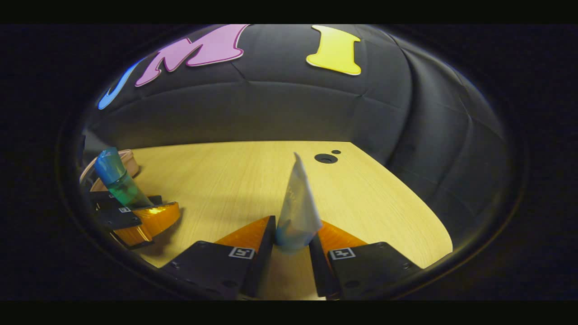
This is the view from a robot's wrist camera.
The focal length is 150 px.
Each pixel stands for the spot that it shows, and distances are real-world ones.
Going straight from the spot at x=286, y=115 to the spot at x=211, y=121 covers 21.7 cm.
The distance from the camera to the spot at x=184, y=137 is 36.3 cm.
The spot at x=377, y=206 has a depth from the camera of 19.6 cm.
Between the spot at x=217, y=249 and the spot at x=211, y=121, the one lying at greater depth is the spot at x=211, y=121.
